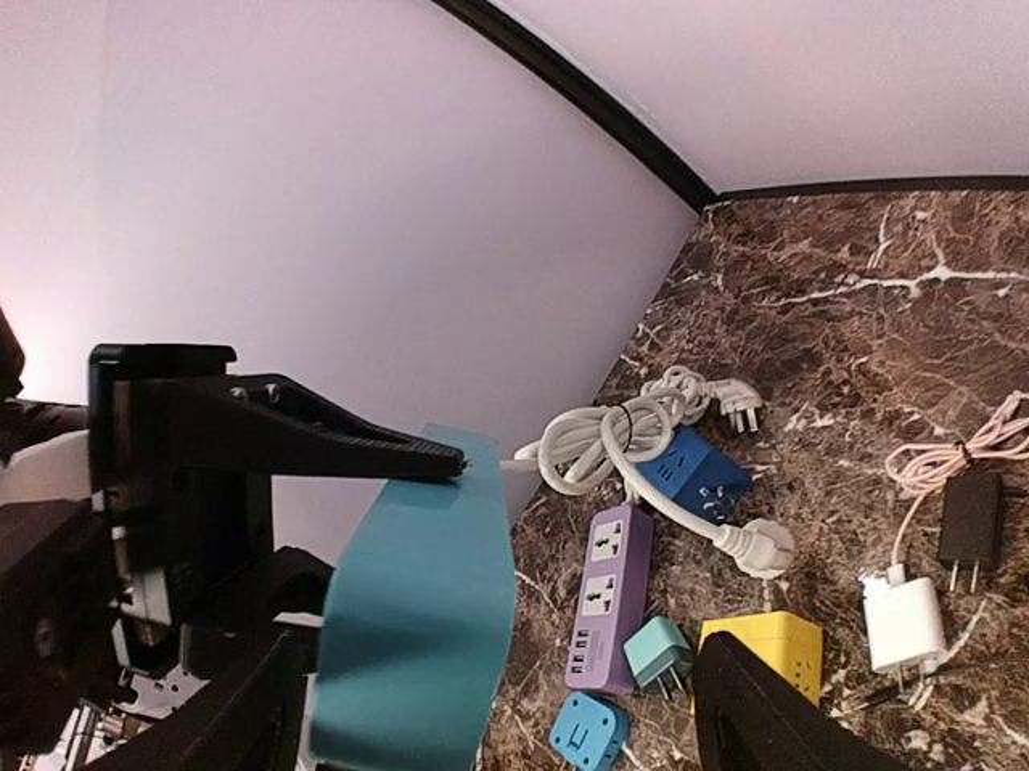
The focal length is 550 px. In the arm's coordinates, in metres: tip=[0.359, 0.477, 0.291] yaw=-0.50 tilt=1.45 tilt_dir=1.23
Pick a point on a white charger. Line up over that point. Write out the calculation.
White charger: at (902, 609)
Spot straight below the gripper: (501, 666)
Gap right in the picture ≈ 0.031 m
Gap up in the picture ≈ 0.065 m
Picture right, in the arm's axes = (cos(yaw), sin(yaw)) = (cos(-0.50), sin(-0.50)) = (0.878, -0.479)
Picture up, in the arm's axes = (-sin(yaw), cos(yaw)) = (0.479, 0.878)
Move = gap right · picture right + gap up · picture up = 0.031 · (0.878, -0.479) + 0.065 · (0.479, 0.878) = (0.058, 0.042) m
Target = tip + move = (0.359, 0.477) + (0.058, 0.042) = (0.417, 0.519) m
Length of the move = √(0.058² + 0.042²) = 0.072 m
Lined up already (within 0.02 m)? 0.072 ≥ 0.02, so no
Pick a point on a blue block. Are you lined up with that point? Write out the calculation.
Blue block: at (695, 474)
Spot straight below the gripper: (501, 666)
Gap right in the picture ≈ -0.052 m (measured parallel to the ground, though from here the point appears right of the landing spot)
Gap up in the picture ≈ 0.219 m
Picture right, in the arm's axes = (cos(yaw), sin(yaw)) = (cos(-0.50), sin(-0.50)) = (0.878, -0.479)
Picture up, in the arm's axes = (-sin(yaw), cos(yaw)) = (0.479, 0.878)
Move = gap right · picture right + gap up · picture up = -0.052 · (0.878, -0.479) + 0.219 · (0.479, 0.878) = (0.059, 0.217) m
Target = tip + move = (0.359, 0.477) + (0.059, 0.217) = (0.418, 0.694) m
Length of the move = √(0.059² + 0.217²) = 0.225 m
Lined up (within 0.02 m)? 0.225 ≥ 0.02, so no
